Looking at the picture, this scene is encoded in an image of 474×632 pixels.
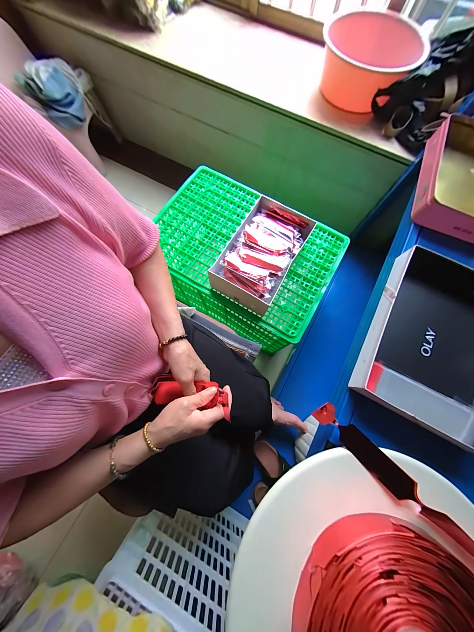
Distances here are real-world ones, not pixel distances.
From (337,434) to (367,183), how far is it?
1068 millimetres

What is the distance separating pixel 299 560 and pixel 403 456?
21.6 cm

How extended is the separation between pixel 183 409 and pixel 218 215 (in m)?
0.695

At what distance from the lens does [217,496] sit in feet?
1.374

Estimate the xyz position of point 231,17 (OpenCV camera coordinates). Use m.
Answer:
(-0.030, -1.543, 1.052)

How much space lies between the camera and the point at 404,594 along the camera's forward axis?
249 millimetres

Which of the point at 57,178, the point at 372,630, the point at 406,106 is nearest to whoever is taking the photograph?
the point at 57,178

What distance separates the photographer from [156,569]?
0.428m

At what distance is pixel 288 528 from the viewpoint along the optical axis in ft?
0.970

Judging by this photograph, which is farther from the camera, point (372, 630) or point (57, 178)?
point (372, 630)

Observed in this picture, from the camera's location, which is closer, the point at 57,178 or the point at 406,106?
the point at 57,178

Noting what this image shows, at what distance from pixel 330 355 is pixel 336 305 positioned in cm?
25.9

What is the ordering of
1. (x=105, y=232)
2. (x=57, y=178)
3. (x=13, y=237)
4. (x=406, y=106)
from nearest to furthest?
1. (x=13, y=237)
2. (x=57, y=178)
3. (x=105, y=232)
4. (x=406, y=106)

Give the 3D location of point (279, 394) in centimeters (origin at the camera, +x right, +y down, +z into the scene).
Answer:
(19.3, 35.3, 91.9)

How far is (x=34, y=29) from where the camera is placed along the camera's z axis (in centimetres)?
108.4

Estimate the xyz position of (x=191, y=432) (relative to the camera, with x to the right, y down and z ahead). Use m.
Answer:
(-0.066, 0.168, 0.293)

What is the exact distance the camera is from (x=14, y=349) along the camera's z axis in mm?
161

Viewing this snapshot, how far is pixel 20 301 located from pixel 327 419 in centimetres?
41.1

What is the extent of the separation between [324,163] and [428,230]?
0.687 m

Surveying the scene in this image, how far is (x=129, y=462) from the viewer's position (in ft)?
0.900

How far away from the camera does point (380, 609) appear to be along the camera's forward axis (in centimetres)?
24.5

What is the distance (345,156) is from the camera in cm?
84.2

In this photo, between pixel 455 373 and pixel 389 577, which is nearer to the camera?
pixel 389 577
